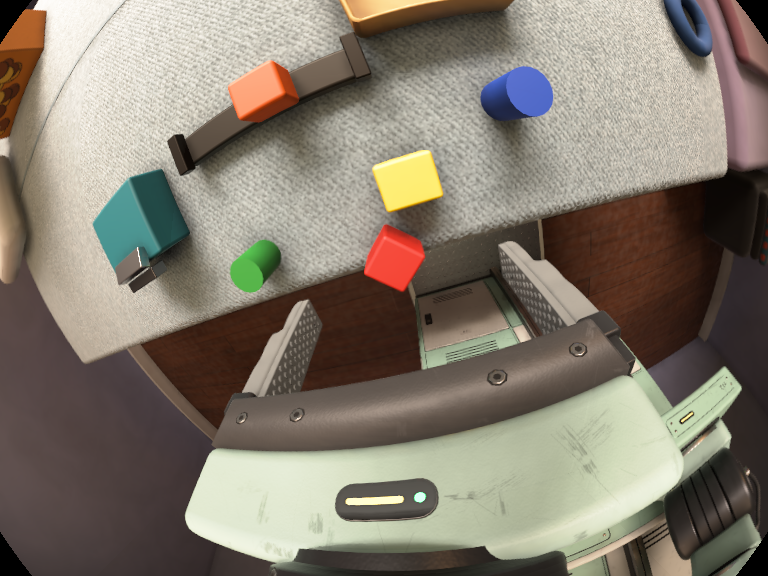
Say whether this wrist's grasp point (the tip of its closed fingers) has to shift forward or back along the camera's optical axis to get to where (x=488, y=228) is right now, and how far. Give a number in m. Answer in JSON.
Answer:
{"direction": "forward", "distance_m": 0.161}

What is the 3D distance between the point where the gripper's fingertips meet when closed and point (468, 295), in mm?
839

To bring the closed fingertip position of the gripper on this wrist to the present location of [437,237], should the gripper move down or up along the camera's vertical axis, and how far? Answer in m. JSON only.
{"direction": "up", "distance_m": 0.060}

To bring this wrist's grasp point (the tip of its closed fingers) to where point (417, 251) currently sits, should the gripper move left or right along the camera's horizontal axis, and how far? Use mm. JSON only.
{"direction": "right", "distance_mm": 23}

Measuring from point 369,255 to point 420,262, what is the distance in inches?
2.45

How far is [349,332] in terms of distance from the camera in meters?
1.383

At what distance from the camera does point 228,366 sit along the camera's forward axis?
1.577 metres

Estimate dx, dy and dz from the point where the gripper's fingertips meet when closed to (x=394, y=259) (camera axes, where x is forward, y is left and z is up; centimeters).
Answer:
(12.8, 0.1, 2.9)

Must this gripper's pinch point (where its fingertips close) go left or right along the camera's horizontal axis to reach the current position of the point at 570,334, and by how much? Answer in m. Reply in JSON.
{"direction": "right", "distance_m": 0.034}

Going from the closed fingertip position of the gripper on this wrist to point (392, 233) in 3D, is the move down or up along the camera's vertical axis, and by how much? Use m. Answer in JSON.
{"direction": "up", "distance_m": 0.058}

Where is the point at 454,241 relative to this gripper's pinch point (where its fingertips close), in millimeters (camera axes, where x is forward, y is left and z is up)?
(178, -76, 58)

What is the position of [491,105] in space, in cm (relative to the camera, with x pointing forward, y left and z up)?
(21.7, -10.8, 18.3)

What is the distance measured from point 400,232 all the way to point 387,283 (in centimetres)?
6.1

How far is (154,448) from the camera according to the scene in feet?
4.565

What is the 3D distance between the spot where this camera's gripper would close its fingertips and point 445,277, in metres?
0.912

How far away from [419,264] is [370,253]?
0.060 m

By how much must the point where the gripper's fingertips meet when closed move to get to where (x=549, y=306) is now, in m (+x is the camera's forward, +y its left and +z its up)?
(-0.066, -0.048, -0.007)

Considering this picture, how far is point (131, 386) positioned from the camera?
4.650 feet

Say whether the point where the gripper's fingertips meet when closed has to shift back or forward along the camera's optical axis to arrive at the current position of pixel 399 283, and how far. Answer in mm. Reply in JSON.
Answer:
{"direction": "forward", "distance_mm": 142}

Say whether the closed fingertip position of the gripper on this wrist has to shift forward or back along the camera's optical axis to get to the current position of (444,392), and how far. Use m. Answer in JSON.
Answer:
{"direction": "back", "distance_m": 0.096}
